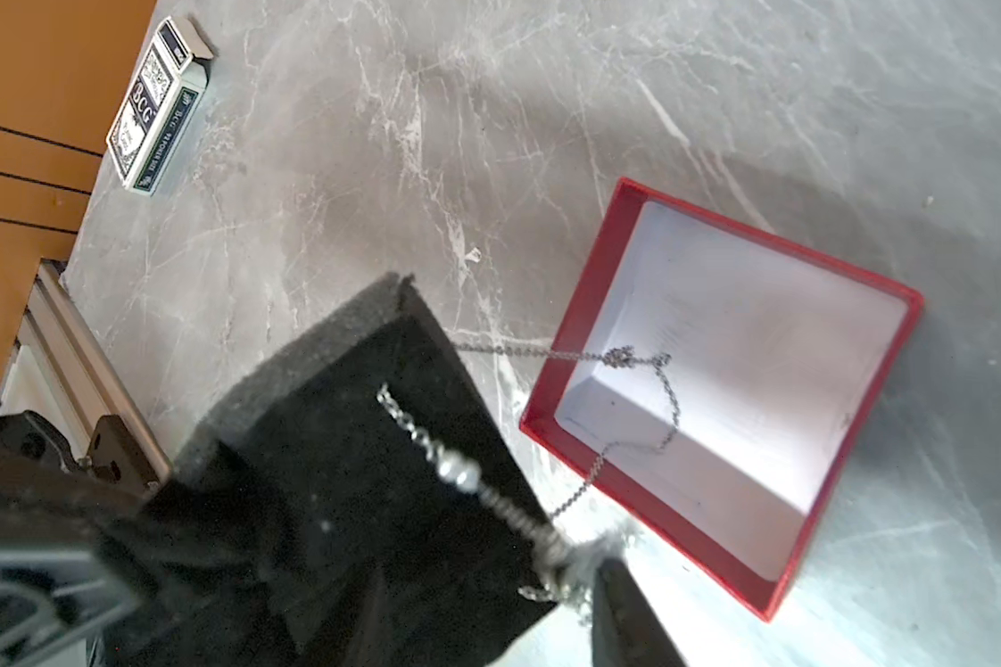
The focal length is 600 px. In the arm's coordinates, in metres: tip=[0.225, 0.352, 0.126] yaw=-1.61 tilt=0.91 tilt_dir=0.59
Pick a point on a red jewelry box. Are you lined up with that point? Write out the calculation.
Red jewelry box: pixel (783, 332)
Where the gripper would land, going straight down: (554, 567)
Error right in the picture ≈ 0.025 m
Error up in the picture ≈ 0.047 m
Picture right, in the arm's axes = (cos(yaw), sin(yaw)) = (cos(-1.61), sin(-1.61)) = (-0.039, -0.999)
Picture up, in the arm's axes = (-sin(yaw), cos(yaw)) = (0.999, -0.039)
Move = error right · picture right + error up · picture up = 0.025 · (-0.039, -0.999) + 0.047 · (0.999, -0.039) = (0.046, -0.027) m
New position = tip + move = (0.225, 0.352) + (0.046, -0.027) = (0.271, 0.325) m
Distance to move = √(0.046² + (-0.027)²) = 0.053 m
Lined up (within 0.02 m)? 0.053 ≥ 0.02, so no
